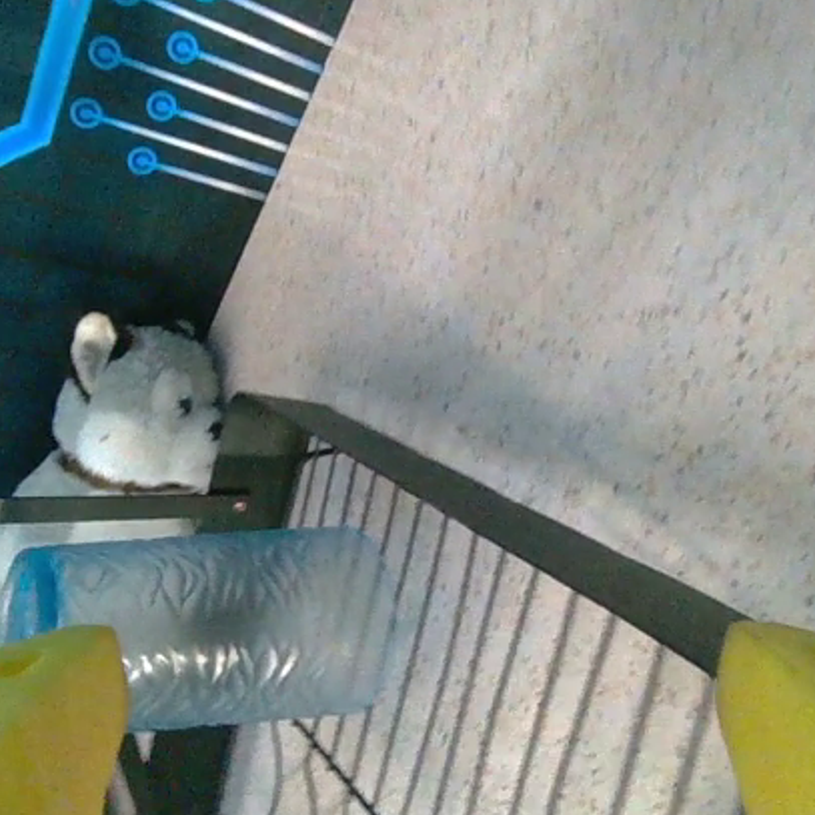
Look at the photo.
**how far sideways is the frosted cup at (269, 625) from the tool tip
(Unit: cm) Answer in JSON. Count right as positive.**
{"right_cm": -5.4}

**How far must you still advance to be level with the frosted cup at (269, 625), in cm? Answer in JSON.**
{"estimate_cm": 15.3}

